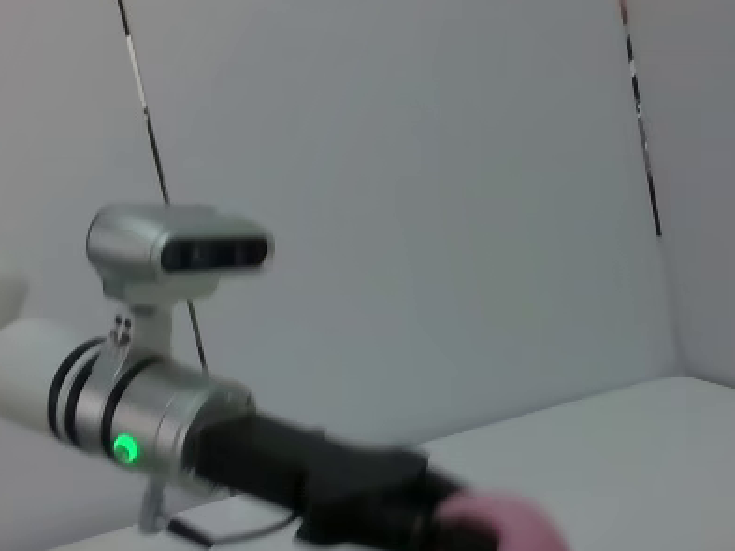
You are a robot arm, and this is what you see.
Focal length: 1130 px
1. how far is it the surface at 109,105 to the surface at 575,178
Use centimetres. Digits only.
37.9
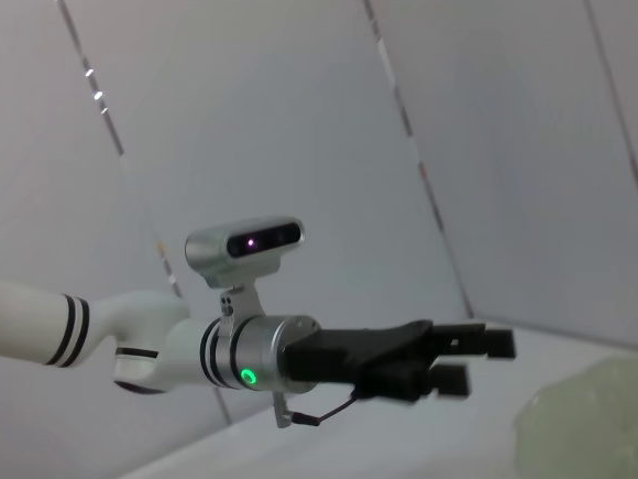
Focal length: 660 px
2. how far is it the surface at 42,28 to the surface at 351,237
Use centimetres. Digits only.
48.3
